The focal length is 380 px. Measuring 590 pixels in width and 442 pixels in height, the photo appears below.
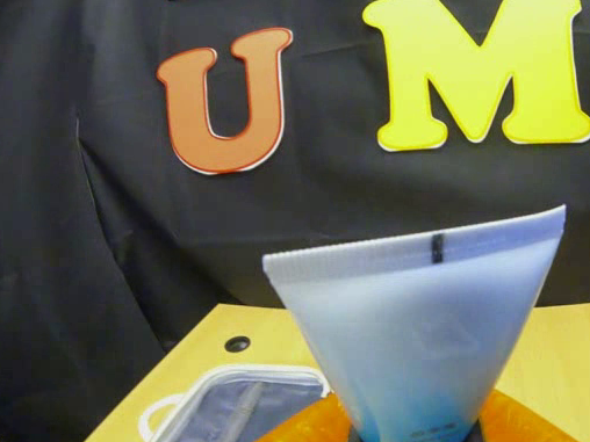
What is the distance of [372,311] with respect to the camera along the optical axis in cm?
6.0

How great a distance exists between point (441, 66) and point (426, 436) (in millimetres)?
547

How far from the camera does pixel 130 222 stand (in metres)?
0.826

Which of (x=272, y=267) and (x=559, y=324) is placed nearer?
(x=272, y=267)

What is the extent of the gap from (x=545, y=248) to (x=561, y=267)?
59.1 cm

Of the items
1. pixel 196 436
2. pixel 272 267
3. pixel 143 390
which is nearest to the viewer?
pixel 272 267

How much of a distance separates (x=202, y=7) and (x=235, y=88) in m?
0.231

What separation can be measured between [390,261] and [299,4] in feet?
2.135

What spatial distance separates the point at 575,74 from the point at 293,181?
0.504 meters

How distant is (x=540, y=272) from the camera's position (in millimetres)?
57

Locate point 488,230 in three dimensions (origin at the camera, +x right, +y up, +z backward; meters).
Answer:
(0.031, -0.002, -0.054)

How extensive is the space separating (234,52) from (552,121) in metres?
0.562

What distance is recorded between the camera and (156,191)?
0.768 metres

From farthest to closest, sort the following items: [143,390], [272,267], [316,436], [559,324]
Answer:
[143,390], [559,324], [316,436], [272,267]

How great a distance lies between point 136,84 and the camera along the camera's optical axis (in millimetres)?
718

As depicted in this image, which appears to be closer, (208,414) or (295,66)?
(208,414)

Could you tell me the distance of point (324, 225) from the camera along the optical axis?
0.641 meters

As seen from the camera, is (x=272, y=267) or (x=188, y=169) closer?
(x=272, y=267)

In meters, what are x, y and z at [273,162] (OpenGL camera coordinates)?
(-0.041, 0.114, -0.644)

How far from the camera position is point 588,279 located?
1.564ft

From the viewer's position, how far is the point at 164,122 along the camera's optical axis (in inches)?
28.18

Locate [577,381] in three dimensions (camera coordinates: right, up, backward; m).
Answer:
(0.360, -0.258, -0.345)

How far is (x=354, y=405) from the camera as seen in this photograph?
0.080 meters
